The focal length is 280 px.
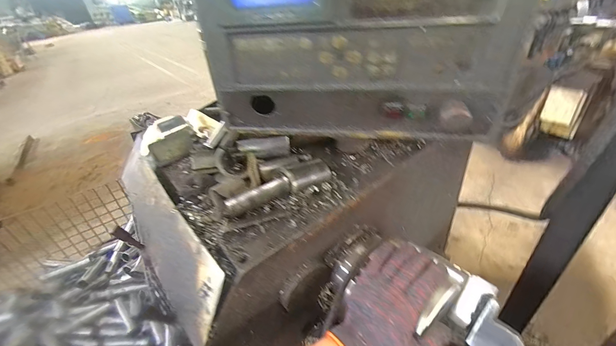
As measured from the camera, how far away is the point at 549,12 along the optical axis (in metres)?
1.942

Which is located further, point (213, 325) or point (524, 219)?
point (524, 219)

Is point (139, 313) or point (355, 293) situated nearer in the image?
point (355, 293)

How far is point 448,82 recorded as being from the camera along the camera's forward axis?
393mm

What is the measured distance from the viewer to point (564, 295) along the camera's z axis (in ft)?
5.005

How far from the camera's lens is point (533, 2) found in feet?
1.084

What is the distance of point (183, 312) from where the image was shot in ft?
1.396

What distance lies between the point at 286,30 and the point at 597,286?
2.047m

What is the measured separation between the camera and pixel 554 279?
31.02 inches

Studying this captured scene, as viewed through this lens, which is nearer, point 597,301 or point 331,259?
point 331,259

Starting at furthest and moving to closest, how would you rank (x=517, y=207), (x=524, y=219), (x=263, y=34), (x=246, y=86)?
(x=517, y=207)
(x=524, y=219)
(x=246, y=86)
(x=263, y=34)

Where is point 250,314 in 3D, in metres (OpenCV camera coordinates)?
(-0.088, 0.214, 0.427)

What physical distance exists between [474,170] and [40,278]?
299.9 centimetres

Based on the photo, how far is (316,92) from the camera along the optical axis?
0.449m

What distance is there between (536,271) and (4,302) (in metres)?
1.995

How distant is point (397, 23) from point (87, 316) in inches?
61.32

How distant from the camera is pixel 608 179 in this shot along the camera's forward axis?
622 millimetres

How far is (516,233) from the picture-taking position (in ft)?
5.897

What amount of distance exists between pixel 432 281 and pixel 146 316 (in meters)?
1.264

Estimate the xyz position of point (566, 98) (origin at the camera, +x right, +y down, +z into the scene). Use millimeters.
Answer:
(1846, -531, 2012)

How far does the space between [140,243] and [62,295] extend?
38.46 inches

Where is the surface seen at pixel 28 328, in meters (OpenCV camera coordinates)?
(-1.132, 0.630, 1.141)

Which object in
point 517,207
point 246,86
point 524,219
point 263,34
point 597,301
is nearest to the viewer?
point 263,34
